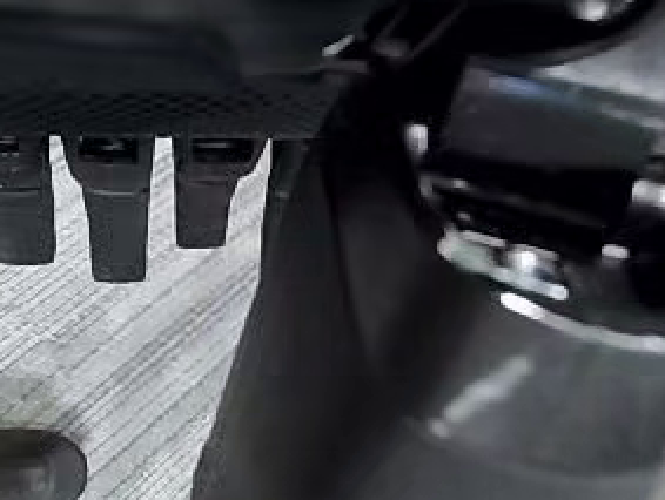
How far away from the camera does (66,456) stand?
544 millimetres

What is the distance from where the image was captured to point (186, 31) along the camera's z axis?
2.37 inches

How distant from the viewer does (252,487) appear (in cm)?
7.4

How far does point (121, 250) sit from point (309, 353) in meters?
0.107

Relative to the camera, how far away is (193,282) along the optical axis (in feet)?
2.161

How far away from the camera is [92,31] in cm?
5.9

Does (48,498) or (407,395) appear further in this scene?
(48,498)

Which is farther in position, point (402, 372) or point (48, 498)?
point (48, 498)

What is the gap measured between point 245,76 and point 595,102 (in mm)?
32

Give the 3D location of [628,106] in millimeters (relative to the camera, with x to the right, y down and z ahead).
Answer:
(26, -13, 67)

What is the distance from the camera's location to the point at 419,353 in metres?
0.061

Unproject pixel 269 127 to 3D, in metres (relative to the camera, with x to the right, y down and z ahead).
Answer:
(-0.008, -0.015, 0.088)

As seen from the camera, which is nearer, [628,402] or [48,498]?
[628,402]

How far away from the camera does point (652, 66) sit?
66 mm

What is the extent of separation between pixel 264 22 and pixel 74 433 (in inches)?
23.21

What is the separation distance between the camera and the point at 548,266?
0.209 feet

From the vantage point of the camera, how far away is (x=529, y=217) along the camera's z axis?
6.8 cm

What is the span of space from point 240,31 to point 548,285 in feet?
0.110

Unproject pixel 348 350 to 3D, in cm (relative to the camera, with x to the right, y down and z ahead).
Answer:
(0.1, 0.9, 6.4)

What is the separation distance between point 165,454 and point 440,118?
606mm
